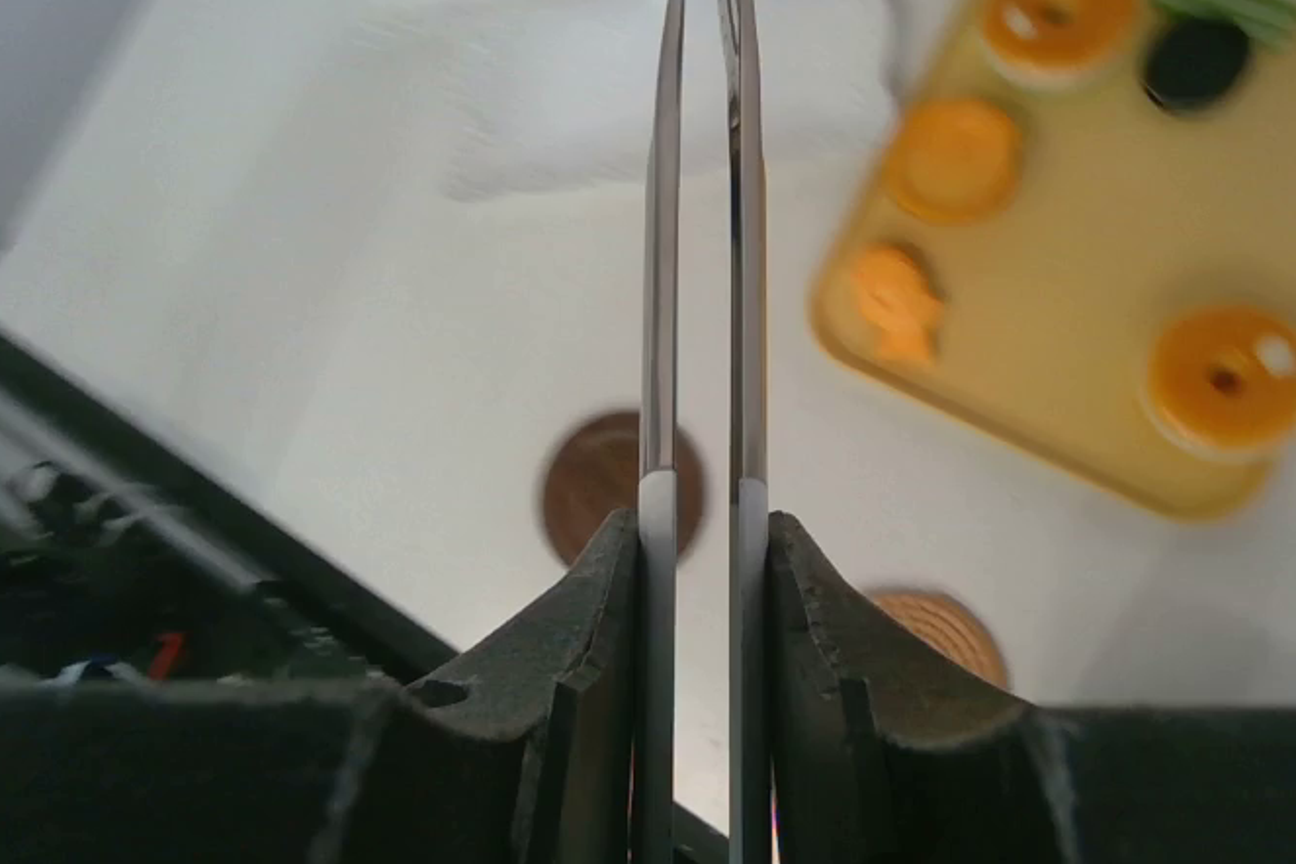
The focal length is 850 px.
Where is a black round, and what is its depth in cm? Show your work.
Location: (1201, 49)
Endpoints: (1166, 111), (1221, 20)
Apparent span = √((1221 − 1166)² + (111 − 20)²) = 106 px
True span ≈ 4.8 cm
Depth = focal length × true span ÷ apparent span = 850 × 4.8 ÷ 106 = 38.5 cm
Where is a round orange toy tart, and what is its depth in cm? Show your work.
Location: (1230, 372)
Endpoints: (1211, 457), (1248, 307)
Apparent span = √((1248 − 1211)² + (457 − 307)²) = 154 px
True span ≈ 6.8 cm
Depth = focal length × true span ÷ apparent span = 850 × 6.8 ÷ 154 = 37.5 cm
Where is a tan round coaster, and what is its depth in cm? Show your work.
Location: (931, 614)
Endpoints: (895, 590), (1006, 668)
Apparent span = √((1006 − 895)² + (668 − 590)²) = 136 px
True span ≈ 6.0 cm
Depth = focal length × true span ÷ apparent span = 850 × 6.0 ÷ 136 = 37.5 cm
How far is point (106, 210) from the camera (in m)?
0.544
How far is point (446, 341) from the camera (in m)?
0.474
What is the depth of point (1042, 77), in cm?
38.9
